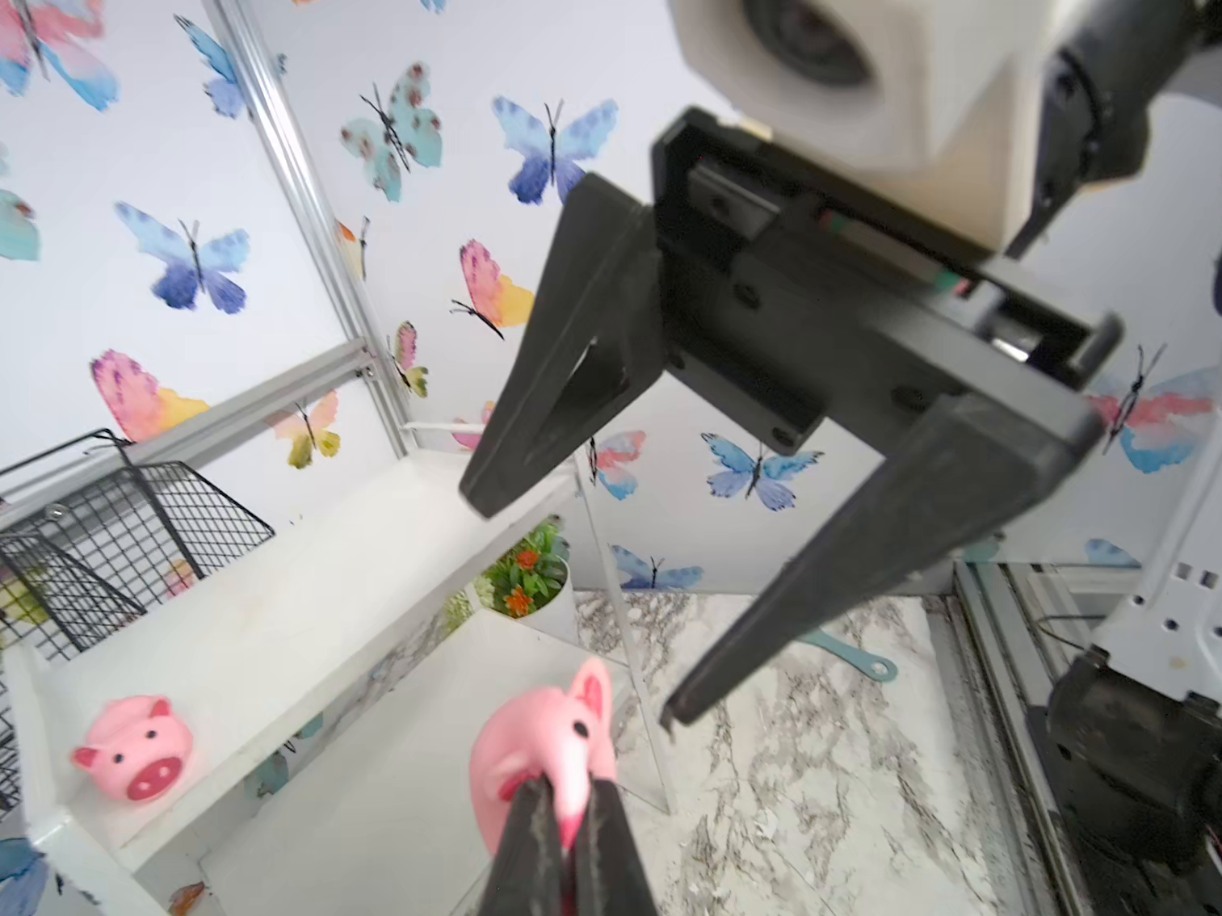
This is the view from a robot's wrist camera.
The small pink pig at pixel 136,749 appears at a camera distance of 20.3 cm.
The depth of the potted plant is 62.2 cm.
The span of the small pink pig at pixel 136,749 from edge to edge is 3.8 cm.
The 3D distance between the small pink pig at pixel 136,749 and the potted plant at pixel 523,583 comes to 43.6 cm.
